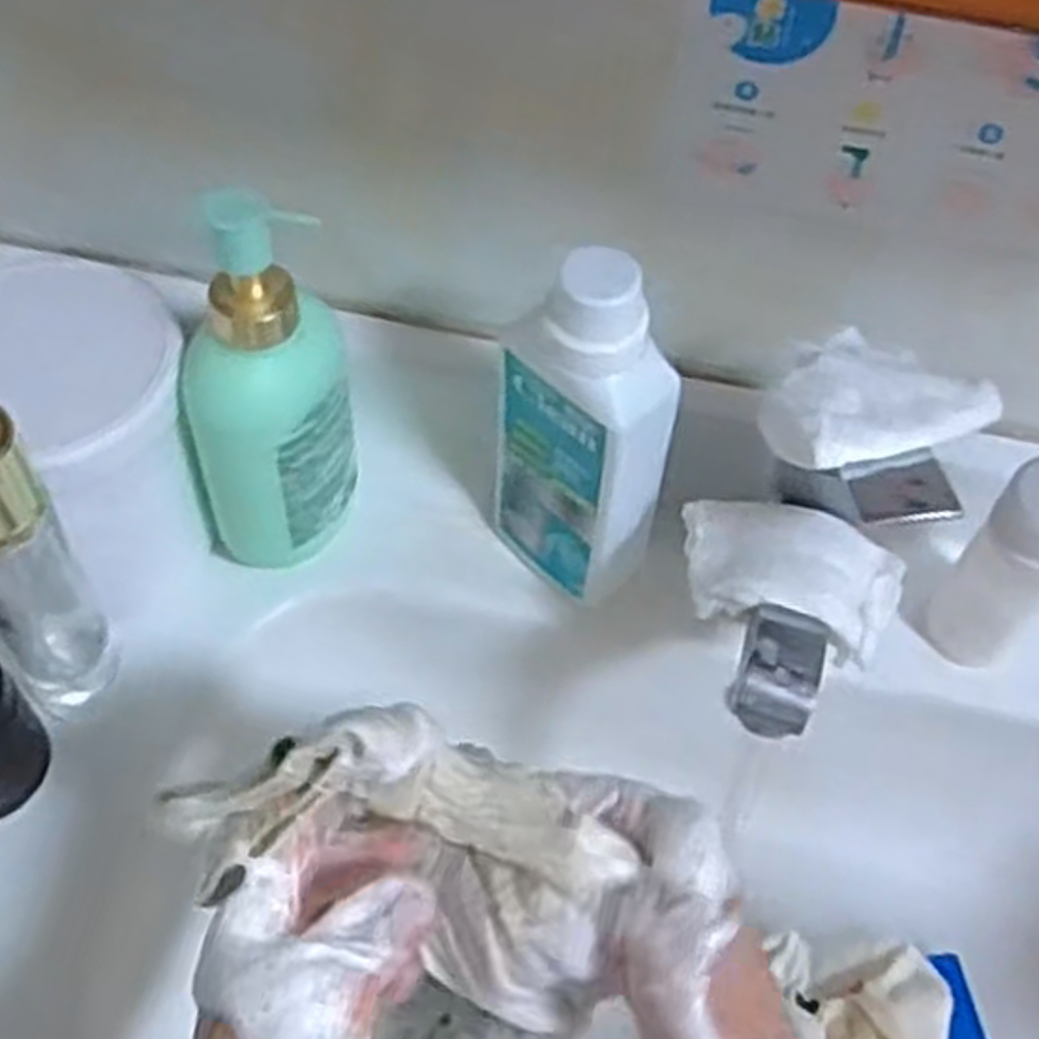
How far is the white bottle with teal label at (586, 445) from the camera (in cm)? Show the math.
Edge pixels: (602, 246), (579, 600)
True size: about 16.0 cm
Size in the image = sqrt((602 - 579)^2 + (600 - 246)^2) = 355 px
Focal length: about 1260 px
Depth = focal length * true size / size in the image = 1260 * 16.0 / 355 = 56.8 cm
